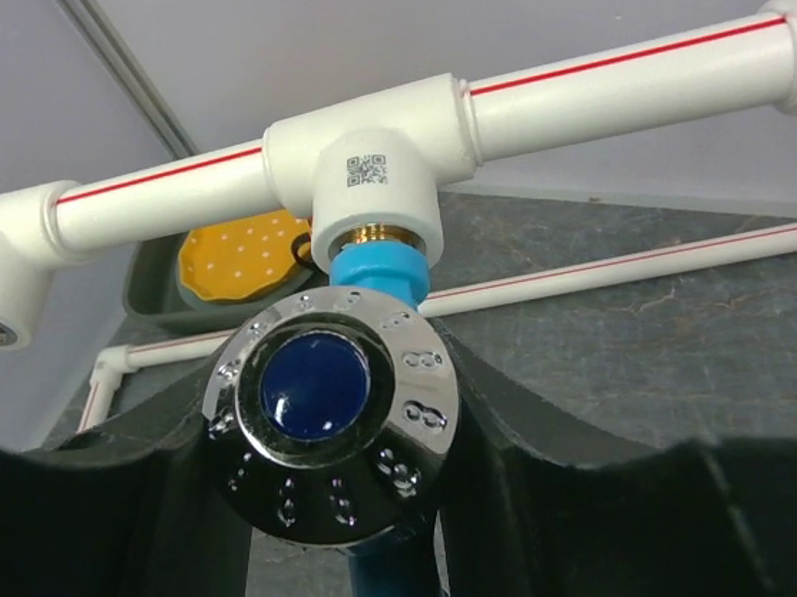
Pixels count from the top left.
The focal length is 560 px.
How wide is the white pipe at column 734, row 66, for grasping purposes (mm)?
24mm.
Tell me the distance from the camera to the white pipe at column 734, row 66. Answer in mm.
146mm.
